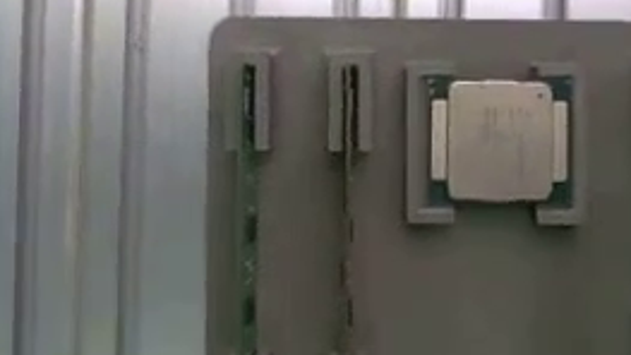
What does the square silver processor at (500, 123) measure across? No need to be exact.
about 4 cm

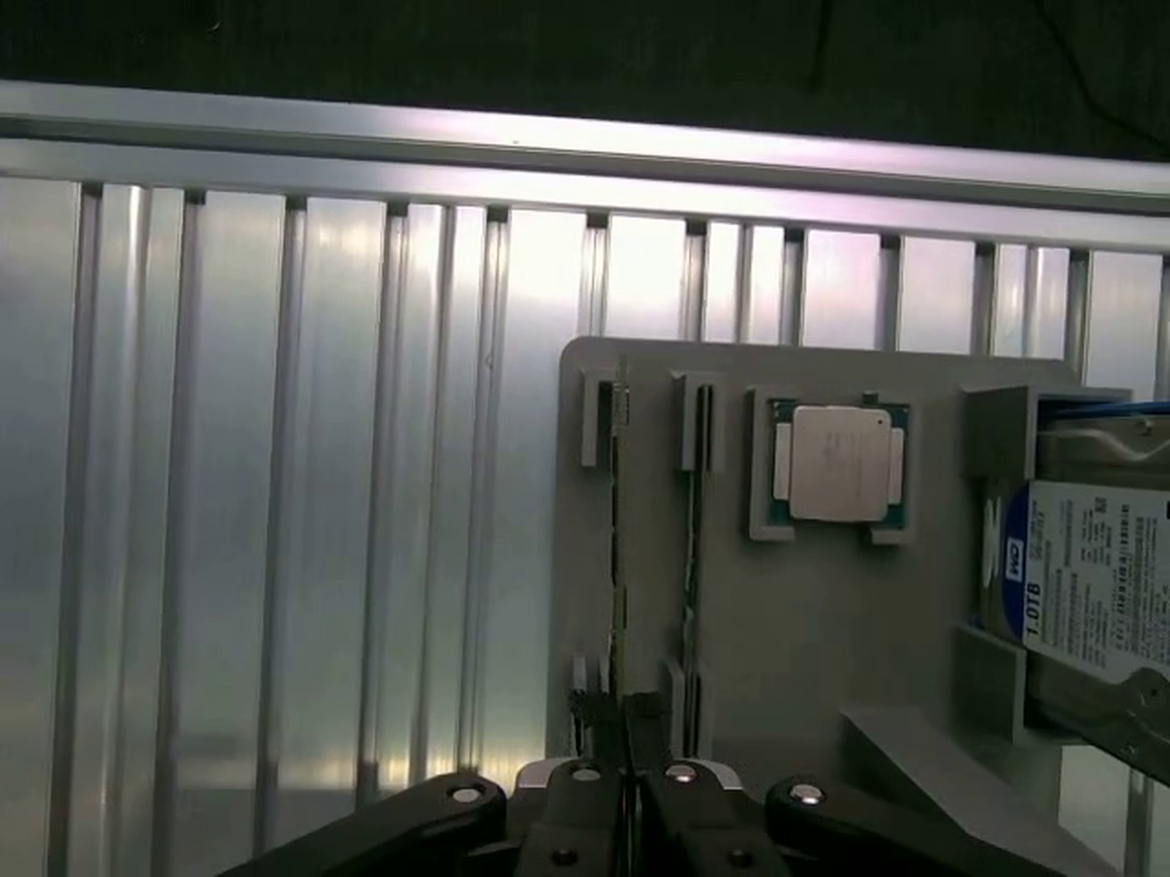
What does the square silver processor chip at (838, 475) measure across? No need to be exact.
about 4 cm

